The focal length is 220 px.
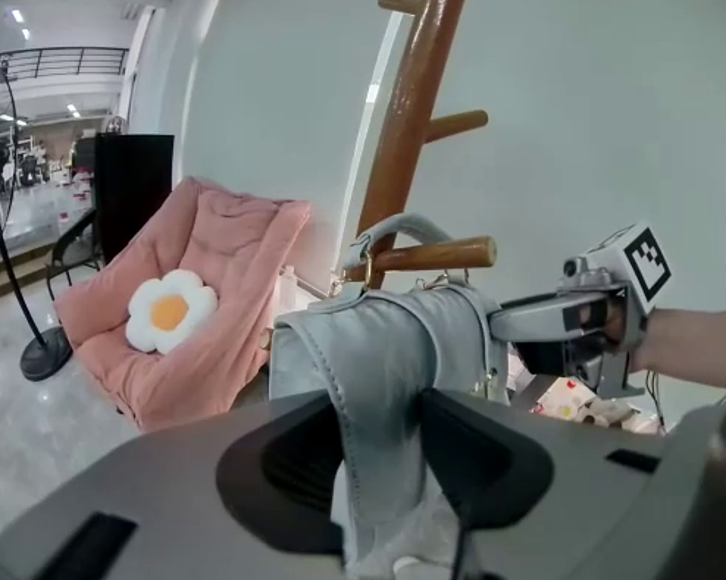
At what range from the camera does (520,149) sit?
0.41m

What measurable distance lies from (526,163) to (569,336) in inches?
20.42

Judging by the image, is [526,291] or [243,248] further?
[243,248]

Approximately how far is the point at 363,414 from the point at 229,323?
1.754 ft

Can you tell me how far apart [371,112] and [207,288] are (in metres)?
0.80

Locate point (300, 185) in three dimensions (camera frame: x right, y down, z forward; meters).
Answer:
(-0.246, -0.402, 0.799)

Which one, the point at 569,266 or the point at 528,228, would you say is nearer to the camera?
the point at 569,266

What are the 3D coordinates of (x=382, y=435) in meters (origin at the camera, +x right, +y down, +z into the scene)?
(0.008, 0.066, 0.090)

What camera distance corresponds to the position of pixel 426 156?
0.54m

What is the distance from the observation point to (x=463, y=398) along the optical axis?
0.08 meters

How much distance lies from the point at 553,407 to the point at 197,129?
240.0 cm

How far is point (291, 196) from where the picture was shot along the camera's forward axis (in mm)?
836

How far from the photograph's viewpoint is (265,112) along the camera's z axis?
78.2 centimetres

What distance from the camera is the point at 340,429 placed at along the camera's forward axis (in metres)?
0.08

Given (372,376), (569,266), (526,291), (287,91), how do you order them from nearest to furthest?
(372,376)
(569,266)
(526,291)
(287,91)

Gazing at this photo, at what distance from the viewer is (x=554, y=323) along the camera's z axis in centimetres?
13.4

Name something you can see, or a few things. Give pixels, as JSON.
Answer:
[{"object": "flower cushion", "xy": [169, 309]}]

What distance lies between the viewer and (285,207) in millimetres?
696
